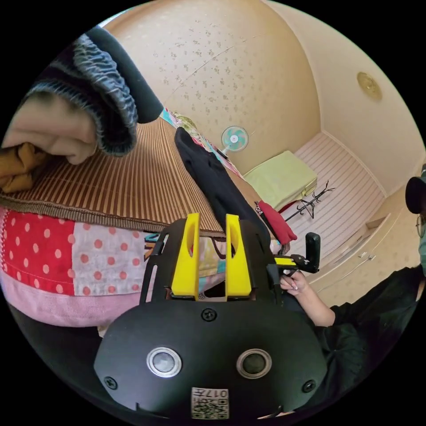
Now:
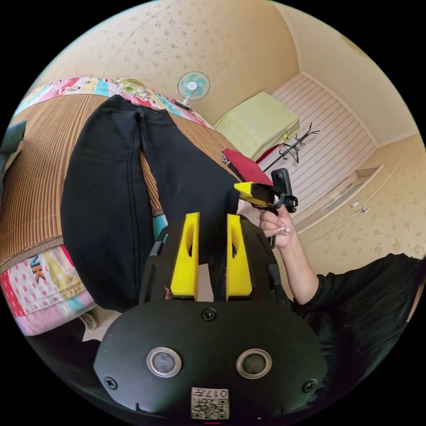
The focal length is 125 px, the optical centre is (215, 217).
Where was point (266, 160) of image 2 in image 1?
[284, 213]
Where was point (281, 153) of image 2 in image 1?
[298, 208]
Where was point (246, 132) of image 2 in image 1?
[270, 187]
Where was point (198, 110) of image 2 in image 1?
[233, 161]
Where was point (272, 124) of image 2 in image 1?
[293, 181]
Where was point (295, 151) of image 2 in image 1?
[311, 208]
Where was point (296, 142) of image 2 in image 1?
[313, 199]
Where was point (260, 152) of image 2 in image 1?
[280, 206]
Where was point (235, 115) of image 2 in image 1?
[262, 169]
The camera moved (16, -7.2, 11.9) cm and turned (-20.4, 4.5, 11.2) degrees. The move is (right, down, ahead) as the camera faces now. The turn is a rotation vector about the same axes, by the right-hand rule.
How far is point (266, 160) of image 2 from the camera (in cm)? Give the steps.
Same point in image 1: (284, 213)
Lens distortion: too large to triangulate
Depth by eye ≈ 227.2 cm
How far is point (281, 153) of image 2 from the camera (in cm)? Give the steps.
Same point in image 1: (298, 208)
Lens distortion: too large to triangulate
Depth by eye ≈ 202.6 cm
